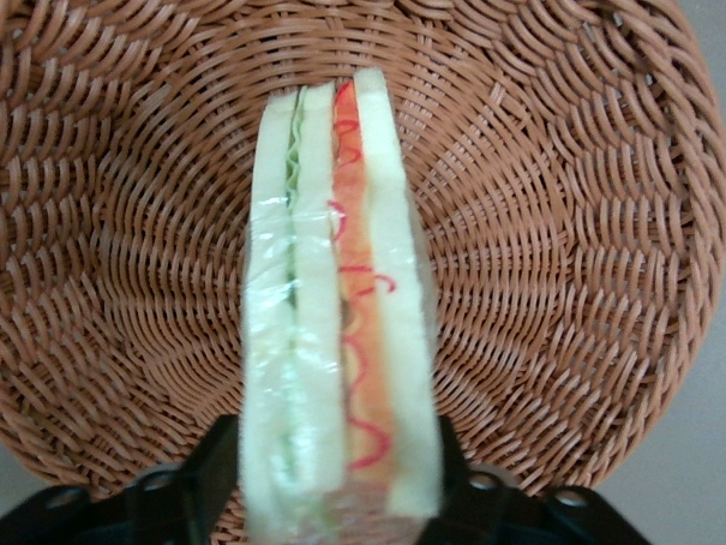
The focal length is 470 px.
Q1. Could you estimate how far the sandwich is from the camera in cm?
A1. ~12.7 cm.

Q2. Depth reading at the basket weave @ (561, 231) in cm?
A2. ~21.1 cm.

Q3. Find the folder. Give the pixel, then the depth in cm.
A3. No folder in view.

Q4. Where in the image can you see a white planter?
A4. No white planter visible.

